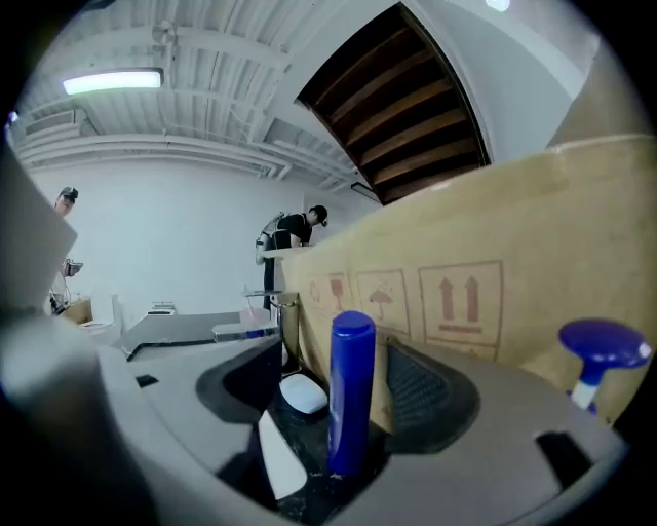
true distance the bottle at (351, 396) to the surface at (425, 305) (centimeters):
8.0
line length the surface at (310, 174) to the surface at (239, 176) (centimeters):
127.3
